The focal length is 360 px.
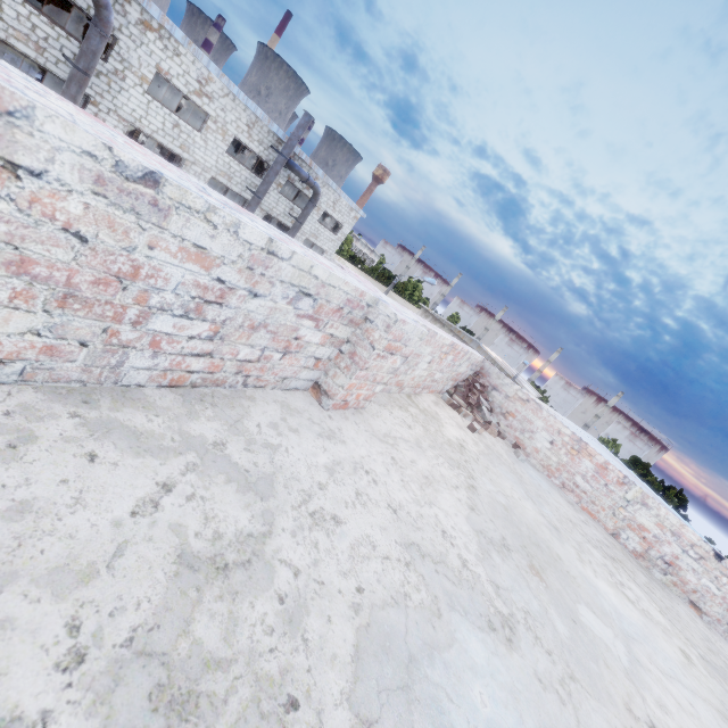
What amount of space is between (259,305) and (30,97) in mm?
943

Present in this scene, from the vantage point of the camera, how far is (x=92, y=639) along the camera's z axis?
79cm

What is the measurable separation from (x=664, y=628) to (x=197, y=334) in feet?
15.8

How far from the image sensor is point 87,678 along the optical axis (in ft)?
2.41

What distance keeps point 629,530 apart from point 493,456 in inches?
104

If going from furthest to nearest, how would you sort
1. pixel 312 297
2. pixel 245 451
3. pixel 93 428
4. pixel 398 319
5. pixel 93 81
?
pixel 93 81 → pixel 398 319 → pixel 312 297 → pixel 245 451 → pixel 93 428

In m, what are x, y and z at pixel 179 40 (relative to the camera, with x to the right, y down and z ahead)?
(-7.95, -13.91, 15.65)

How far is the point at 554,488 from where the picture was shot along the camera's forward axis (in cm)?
544

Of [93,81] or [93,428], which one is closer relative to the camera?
[93,428]

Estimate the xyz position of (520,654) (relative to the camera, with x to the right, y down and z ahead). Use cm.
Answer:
(73, 136, 171)

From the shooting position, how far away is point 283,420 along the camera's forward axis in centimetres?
201

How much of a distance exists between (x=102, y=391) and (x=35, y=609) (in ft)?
2.51

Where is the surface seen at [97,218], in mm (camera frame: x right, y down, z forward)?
(-726, -395, 991)

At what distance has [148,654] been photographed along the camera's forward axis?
2.71ft

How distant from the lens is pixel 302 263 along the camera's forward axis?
1639mm

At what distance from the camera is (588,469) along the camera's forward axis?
18.1 feet

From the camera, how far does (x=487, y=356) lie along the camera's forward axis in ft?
138

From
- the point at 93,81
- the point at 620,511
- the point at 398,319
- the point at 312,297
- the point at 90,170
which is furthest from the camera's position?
the point at 93,81

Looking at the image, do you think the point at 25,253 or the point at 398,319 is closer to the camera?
the point at 25,253

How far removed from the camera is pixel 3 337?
3.39 feet

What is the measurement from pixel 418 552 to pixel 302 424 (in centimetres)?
91

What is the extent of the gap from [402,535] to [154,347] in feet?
4.76

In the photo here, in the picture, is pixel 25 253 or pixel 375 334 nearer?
pixel 25 253
